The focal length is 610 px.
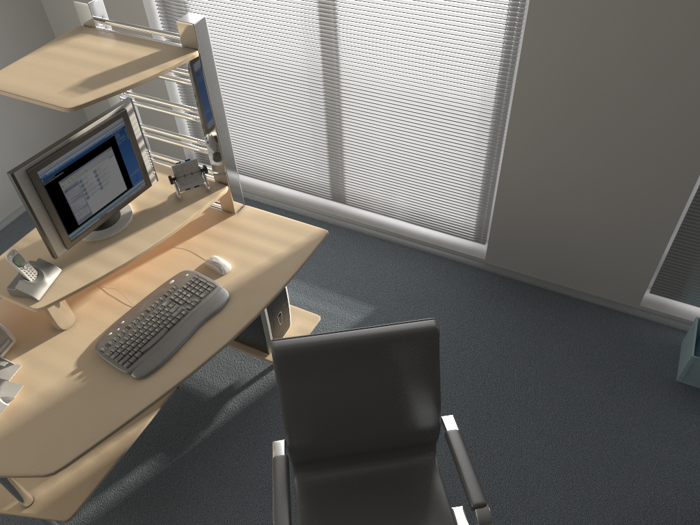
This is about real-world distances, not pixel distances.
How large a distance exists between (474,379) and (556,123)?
1207 mm

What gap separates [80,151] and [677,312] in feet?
9.15

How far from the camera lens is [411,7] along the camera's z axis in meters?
2.63

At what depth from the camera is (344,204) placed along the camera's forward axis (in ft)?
11.9

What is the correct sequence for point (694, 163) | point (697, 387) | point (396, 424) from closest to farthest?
1. point (396, 424)
2. point (694, 163)
3. point (697, 387)

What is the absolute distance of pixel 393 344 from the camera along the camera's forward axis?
1739 mm

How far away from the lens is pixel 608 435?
2615 millimetres

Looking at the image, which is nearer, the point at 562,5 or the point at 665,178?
the point at 562,5

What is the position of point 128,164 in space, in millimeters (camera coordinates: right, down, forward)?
(-832, -369, 2282)

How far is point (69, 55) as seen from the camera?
2094 millimetres

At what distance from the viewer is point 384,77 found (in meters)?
2.93

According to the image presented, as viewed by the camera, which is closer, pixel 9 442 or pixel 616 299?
pixel 9 442

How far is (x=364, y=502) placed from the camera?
6.34ft

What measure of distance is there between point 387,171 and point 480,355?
3.60 ft

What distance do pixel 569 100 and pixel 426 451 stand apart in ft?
5.04

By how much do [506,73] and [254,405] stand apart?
1.86 m

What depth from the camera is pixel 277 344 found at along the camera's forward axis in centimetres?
172

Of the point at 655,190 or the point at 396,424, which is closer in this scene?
the point at 396,424

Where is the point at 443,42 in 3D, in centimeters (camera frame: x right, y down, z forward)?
(41, -97, 266)

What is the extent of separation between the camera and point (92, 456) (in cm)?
233

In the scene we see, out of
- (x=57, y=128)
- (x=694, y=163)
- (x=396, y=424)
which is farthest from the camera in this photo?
(x=57, y=128)

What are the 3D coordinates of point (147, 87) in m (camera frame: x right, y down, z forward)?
(-1.21, -1.05, 3.63)

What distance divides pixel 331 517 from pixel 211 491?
81cm
